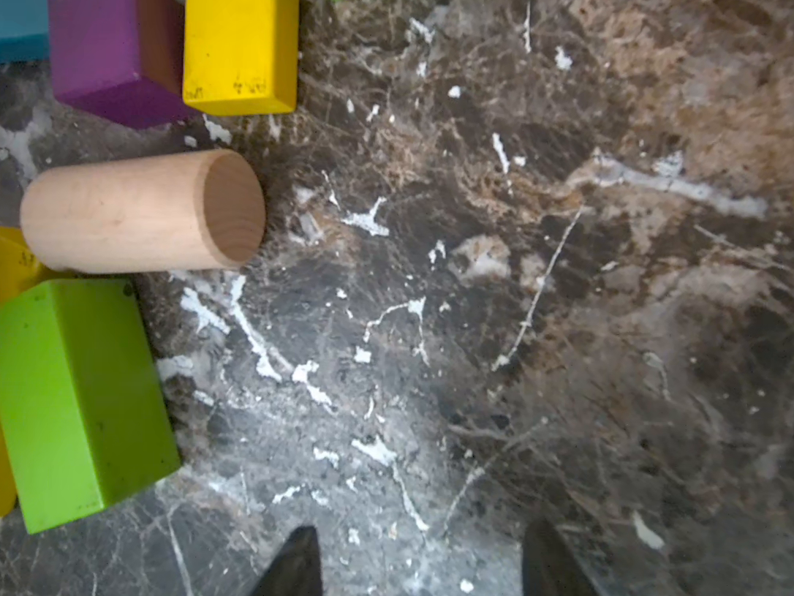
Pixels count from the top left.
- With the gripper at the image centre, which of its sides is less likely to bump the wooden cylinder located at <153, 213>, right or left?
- right
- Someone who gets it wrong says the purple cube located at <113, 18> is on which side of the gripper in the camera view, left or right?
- right
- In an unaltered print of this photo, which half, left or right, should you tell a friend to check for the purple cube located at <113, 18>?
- left
